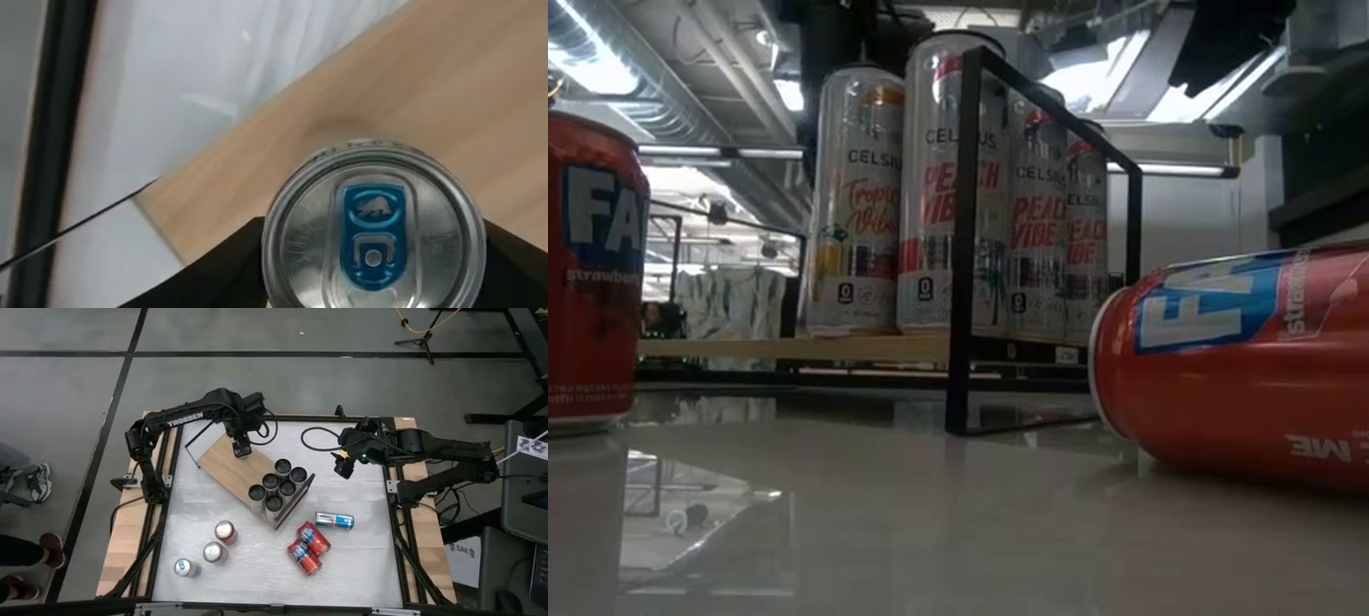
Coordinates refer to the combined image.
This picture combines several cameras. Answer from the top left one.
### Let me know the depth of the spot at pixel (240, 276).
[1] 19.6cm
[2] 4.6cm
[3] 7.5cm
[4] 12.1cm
3

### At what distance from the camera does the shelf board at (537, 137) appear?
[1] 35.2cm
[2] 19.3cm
2

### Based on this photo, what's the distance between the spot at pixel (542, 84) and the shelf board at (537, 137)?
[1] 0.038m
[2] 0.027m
2

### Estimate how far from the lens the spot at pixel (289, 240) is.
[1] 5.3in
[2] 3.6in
2

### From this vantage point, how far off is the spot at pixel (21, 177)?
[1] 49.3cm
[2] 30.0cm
2

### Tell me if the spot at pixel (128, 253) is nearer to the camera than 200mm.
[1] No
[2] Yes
1

